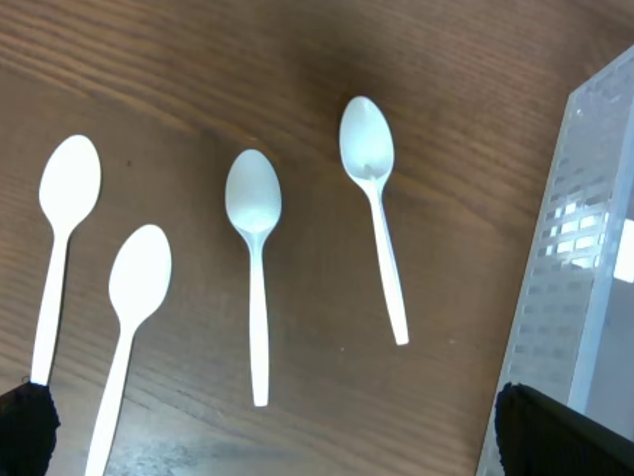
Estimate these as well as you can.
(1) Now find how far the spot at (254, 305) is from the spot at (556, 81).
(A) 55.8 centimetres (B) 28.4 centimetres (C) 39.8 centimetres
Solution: (B)
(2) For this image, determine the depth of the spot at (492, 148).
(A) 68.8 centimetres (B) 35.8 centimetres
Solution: (B)
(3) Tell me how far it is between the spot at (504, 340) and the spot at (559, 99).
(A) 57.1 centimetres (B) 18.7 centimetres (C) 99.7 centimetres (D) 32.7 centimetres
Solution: (B)
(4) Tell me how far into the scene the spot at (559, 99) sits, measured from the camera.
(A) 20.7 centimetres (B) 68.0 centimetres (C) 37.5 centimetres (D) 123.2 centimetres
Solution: (C)
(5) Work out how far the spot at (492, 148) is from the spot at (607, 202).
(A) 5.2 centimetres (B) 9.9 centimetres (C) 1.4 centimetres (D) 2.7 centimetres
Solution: (B)
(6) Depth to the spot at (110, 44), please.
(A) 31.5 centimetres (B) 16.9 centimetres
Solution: (A)
